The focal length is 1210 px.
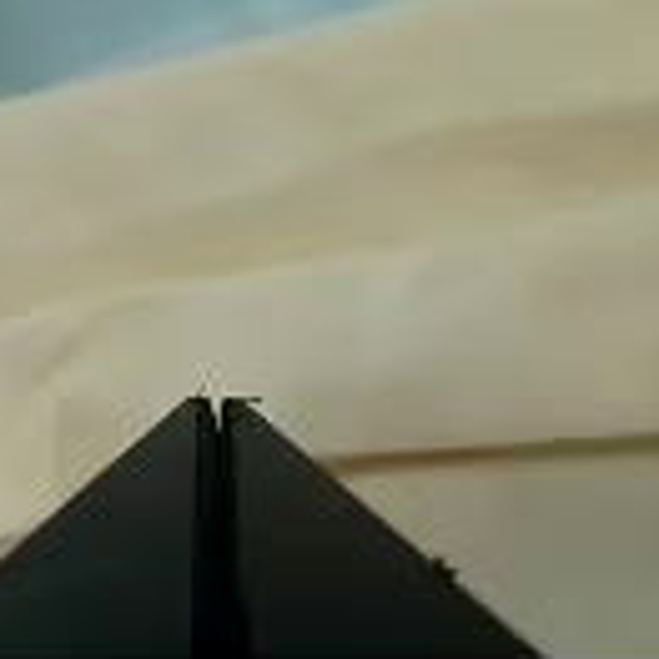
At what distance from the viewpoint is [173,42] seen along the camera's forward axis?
260 mm

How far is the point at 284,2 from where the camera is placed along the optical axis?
272mm

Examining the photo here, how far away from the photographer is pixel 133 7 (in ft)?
0.835

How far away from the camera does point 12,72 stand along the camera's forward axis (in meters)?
0.243

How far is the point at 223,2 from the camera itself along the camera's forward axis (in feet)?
0.870
